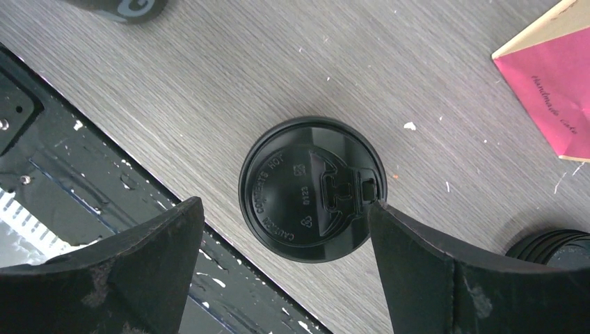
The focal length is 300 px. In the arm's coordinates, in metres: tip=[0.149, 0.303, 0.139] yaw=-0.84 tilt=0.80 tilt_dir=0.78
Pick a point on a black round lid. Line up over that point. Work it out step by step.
Black round lid: at (312, 177)
Where the gripper would land: (287, 199)
Gap right in the image ≈ 0.014 m
Gap up in the image ≈ 0.013 m
Image right, in the arm's axes = (cos(yaw), sin(yaw)) = (cos(-0.84), sin(-0.84)) = (0.667, -0.745)
Image up, in the arm's axes = (-sin(yaw), cos(yaw)) = (0.745, 0.667)
Move = gap right × image right + gap up × image up = 0.014 × (0.667, -0.745) + 0.013 × (0.745, 0.667) = (0.019, -0.002) m
Target = tip + move = (0.149, 0.303) + (0.019, -0.002) = (0.168, 0.301) m
Distance to move = √(0.019² + (-0.002)²) = 0.019 m
Lined up already (within 0.02 m)? 0.019 < 0.02, so yes
